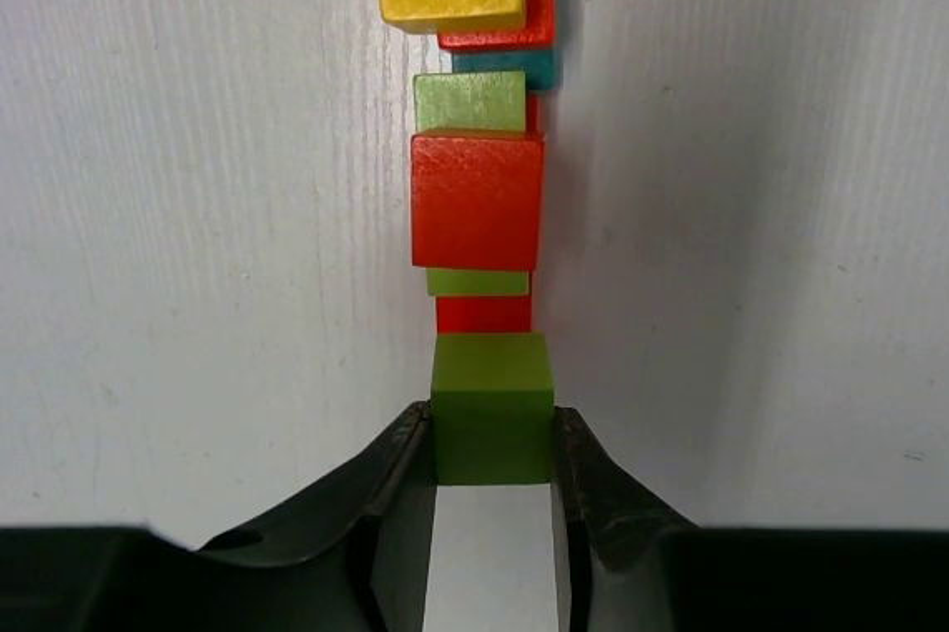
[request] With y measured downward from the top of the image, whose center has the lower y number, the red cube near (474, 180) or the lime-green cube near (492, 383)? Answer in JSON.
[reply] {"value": "the red cube"}
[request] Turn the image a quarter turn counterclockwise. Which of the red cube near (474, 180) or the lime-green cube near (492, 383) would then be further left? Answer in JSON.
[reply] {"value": "the red cube"}
